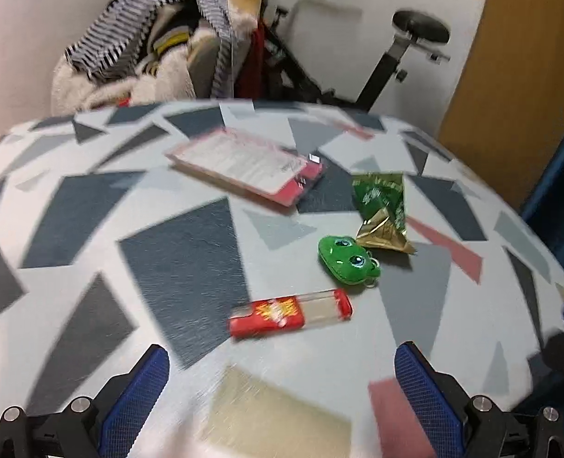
whats closer to the camera the spot at 442,196 or the counter near 51,280
Answer: The counter near 51,280
Which is farther from the spot the photo was taken from, the spot at 42,261 or the spot at 149,159?
Answer: The spot at 149,159
What distance is there between the spot at 149,159 and the counter near 51,280? Give it in centimeters.
Answer: Approx. 18.9 cm
The spot at 66,166 or the spot at 388,253, farther from camera?
Answer: The spot at 66,166
how far away is the spot at 196,338 from the camera in this shot
Give it in centimeters.
Answer: Approx. 16.1 cm
what depth is the spot at 468,146 at
Give it in centimeters.
Answer: Approx. 56.8 cm
Report the point-to-point distance between the spot at 468,146 and the spot at 388,253. Give it in centimeters.
Answer: Approx. 53.5 cm
